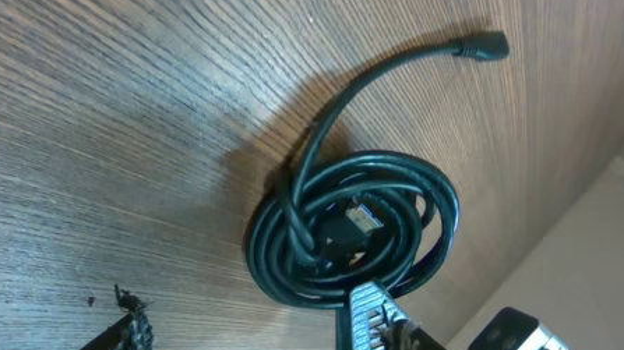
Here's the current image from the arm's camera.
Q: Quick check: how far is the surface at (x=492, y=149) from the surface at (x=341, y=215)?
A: 21.8 cm.
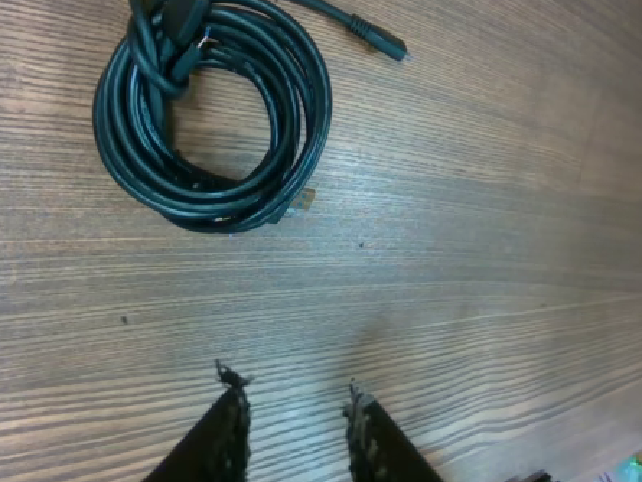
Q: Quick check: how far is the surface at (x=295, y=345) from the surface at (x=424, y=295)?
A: 12.0 cm.
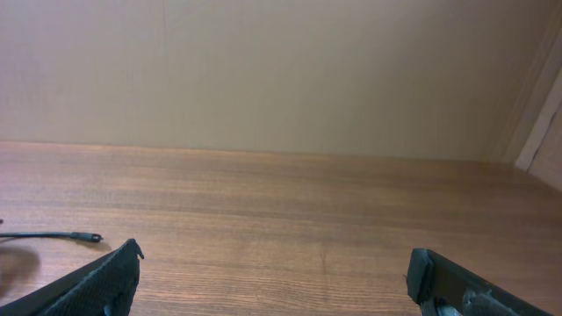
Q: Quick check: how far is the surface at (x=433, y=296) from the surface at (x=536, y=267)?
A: 39.5 cm.
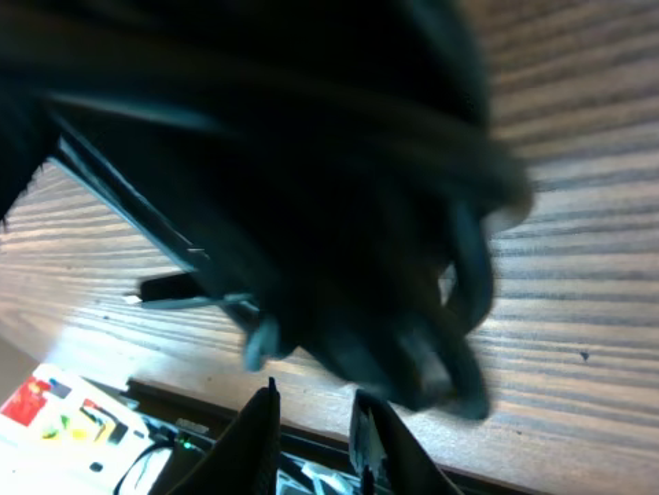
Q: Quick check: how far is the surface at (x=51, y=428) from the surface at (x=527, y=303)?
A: 245.7 cm.
